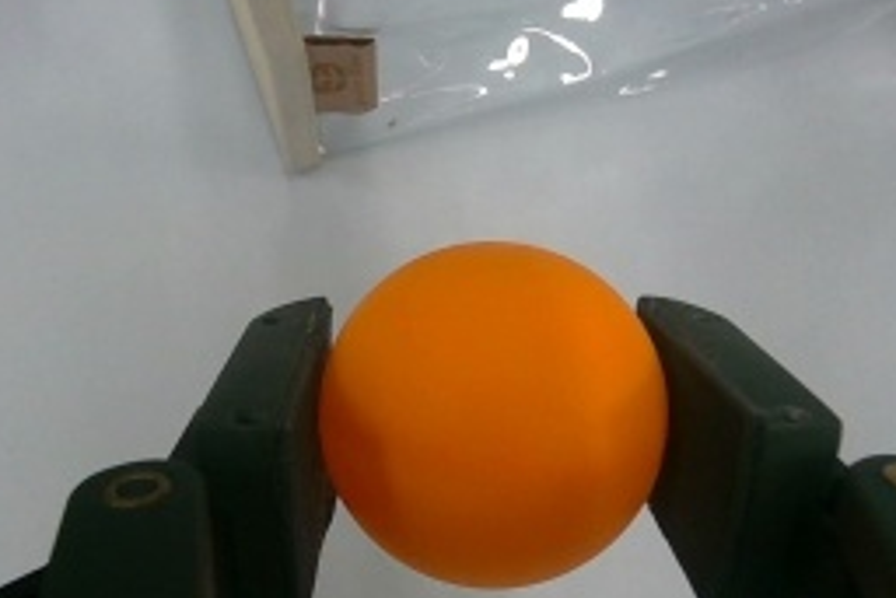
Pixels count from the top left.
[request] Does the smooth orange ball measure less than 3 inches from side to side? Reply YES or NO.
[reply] YES
